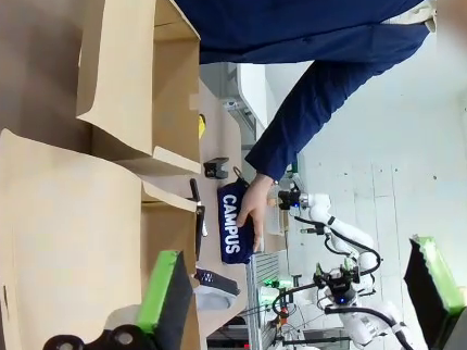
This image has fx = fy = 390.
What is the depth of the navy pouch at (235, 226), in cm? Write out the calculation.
True size ≈ 21.1 cm
Edge pixels: (233, 183), (238, 263)
Apparent size = √((238 - 233)² + (263 - 183)²) = 80 px
Depth = focal length × true size / apparent size = 390 × 21.1 / 80 = 102.9 cm
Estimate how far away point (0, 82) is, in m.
0.305
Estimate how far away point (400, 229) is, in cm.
386.3
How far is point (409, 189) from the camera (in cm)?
393.5
